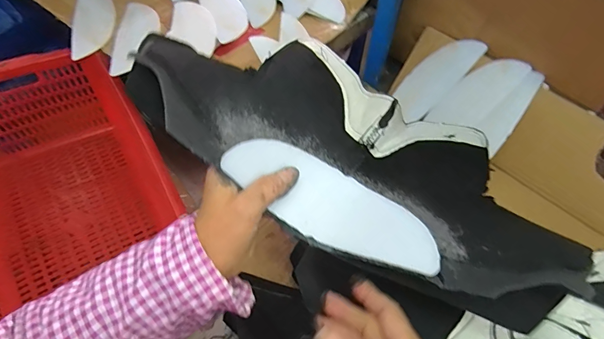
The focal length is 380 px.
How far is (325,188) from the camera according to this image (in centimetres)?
32.5

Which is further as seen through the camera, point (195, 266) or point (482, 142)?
point (482, 142)

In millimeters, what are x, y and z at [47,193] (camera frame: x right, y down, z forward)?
(-609, 58, 932)

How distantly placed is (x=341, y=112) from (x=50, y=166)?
0.902 meters

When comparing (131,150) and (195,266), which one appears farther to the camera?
(131,150)

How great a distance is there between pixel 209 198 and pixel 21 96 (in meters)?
0.812

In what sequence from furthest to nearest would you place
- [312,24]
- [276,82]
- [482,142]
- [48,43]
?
1. [48,43]
2. [312,24]
3. [482,142]
4. [276,82]

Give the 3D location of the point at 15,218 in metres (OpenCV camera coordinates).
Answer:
(-0.652, 0.112, 0.890)

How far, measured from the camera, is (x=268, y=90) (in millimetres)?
334

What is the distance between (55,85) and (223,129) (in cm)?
78.0

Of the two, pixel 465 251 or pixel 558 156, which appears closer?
pixel 465 251

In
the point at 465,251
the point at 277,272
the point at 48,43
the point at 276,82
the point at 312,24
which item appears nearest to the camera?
the point at 465,251

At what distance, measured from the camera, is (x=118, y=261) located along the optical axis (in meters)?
0.304

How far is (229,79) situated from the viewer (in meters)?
0.316

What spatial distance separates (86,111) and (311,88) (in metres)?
0.880

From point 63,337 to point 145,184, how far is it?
2.580ft

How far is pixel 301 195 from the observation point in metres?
0.319

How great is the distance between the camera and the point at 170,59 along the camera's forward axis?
0.290 m

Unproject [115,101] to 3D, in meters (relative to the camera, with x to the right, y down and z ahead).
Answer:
(-0.474, -0.173, 0.980)

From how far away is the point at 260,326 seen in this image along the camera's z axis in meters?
0.462

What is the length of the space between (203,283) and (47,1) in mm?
672

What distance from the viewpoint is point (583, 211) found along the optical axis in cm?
52.5

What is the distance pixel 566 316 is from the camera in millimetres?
363
